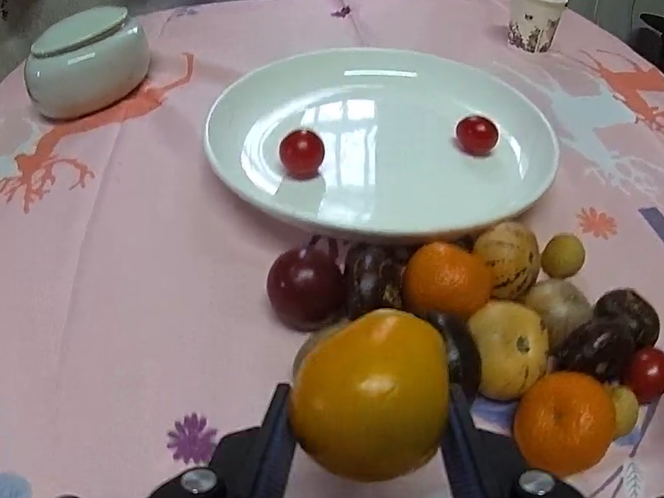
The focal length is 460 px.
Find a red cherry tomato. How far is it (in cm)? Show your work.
Location: (301, 152)
Opposite edges: (302, 130), (302, 179)
Span in pixels = 179 − 130 = 49 px
Real span ≈ 3.3 cm
Distance = focal length × real span ÷ span in pixels = 460 × 3.3 ÷ 49 = 31.0 cm
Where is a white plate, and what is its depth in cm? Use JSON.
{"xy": [385, 112], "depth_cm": 36.6}
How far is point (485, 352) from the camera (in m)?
0.20
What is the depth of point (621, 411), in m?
0.18
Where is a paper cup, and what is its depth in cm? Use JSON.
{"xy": [538, 7], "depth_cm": 43.1}
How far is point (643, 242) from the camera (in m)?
0.29
